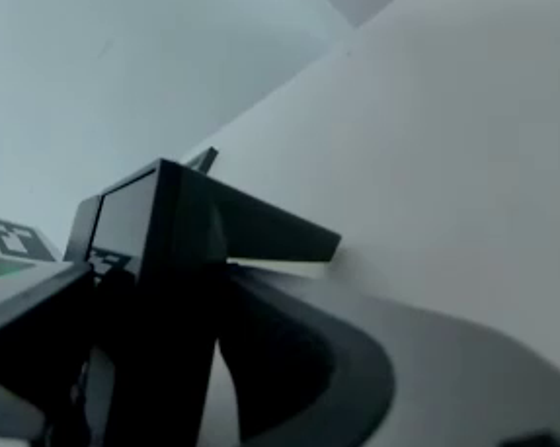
| larger camera distance the telephone at column 155, row 287 or the spot at column 96, row 112 | the spot at column 96, row 112 |
| the spot at column 291, row 10 vs the spot at column 295, row 108 nearer | the spot at column 295, row 108 |
| the spot at column 317, row 145 distance from viewpoint | 10.1 inches |
| the spot at column 250, row 284 distance from viewpoint | 3.9 inches |
